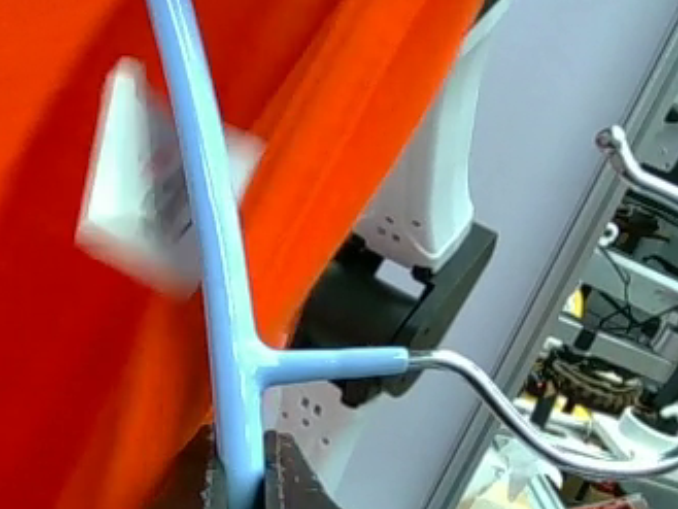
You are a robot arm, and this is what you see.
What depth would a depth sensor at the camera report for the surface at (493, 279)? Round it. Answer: Roughly 0.92 metres.
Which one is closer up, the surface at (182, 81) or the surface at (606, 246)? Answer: It's the surface at (182, 81).
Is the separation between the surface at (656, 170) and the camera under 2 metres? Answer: Yes
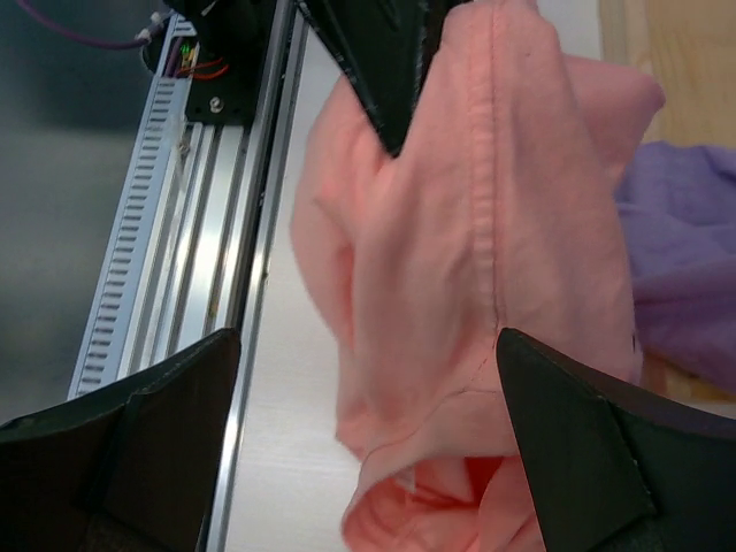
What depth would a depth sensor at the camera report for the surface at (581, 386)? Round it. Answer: Roughly 0.09 metres.
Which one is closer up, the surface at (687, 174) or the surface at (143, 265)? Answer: It's the surface at (687, 174).
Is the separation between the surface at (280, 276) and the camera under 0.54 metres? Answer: Yes
